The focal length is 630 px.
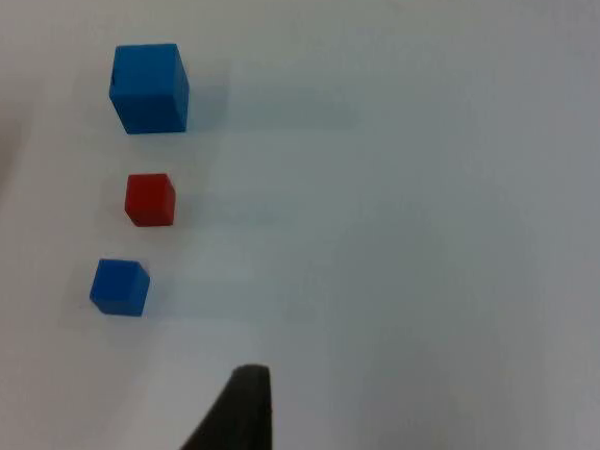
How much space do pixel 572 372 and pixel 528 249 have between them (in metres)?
0.09

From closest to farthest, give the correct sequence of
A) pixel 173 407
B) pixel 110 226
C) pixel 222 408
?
1. pixel 222 408
2. pixel 173 407
3. pixel 110 226

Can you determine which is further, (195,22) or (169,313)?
(195,22)

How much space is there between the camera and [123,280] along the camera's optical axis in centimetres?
43.6

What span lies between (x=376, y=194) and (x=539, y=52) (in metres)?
0.19

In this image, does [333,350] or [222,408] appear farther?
[333,350]

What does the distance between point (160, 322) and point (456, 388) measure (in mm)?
208

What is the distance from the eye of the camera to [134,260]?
47.5 centimetres

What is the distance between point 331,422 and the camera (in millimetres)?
411

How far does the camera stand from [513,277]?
0.45m

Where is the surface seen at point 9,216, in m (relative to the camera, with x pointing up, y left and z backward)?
(0.007, 0.226, -0.499)

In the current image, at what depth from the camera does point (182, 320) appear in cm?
45.1

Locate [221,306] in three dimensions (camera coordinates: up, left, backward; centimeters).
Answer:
(-5.9, 5.6, -45.3)

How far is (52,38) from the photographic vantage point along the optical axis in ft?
1.94

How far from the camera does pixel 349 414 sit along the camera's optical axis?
1.353 feet

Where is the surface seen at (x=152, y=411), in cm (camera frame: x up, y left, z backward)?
(-12.4, 9.8, -42.0)

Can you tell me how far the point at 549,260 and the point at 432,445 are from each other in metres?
0.16

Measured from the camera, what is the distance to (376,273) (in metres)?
0.46

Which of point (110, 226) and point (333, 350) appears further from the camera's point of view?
point (110, 226)

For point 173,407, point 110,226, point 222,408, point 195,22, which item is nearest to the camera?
point 222,408

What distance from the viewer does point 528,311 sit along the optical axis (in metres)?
0.44

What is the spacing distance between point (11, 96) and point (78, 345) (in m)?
0.24

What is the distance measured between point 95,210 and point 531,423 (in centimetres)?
34.9
